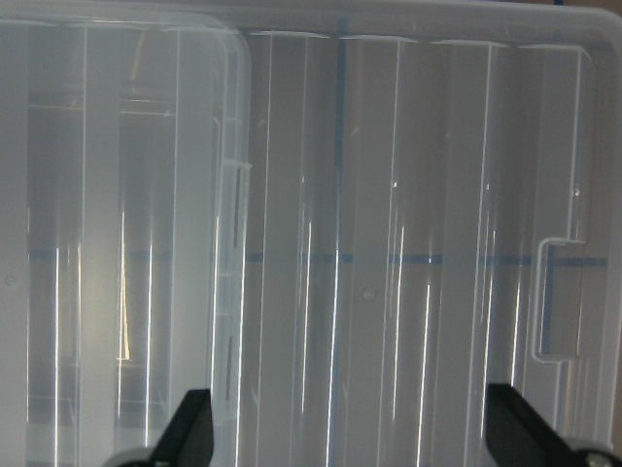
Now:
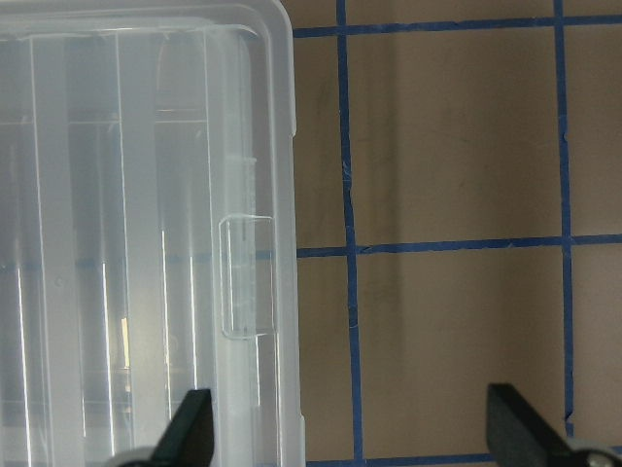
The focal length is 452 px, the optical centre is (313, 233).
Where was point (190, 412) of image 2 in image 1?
on the gripper
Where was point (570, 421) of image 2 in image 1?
hidden
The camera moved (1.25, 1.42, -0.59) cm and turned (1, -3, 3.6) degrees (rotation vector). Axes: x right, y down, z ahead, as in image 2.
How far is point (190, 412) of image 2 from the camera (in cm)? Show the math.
Same point in image 1: it moves with the camera, so can't triangulate
Estimated depth ≈ 12.9 cm
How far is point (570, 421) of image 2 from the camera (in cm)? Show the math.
Same point in image 1: hidden, so can't triangulate
Estimated depth ≈ 50.6 cm
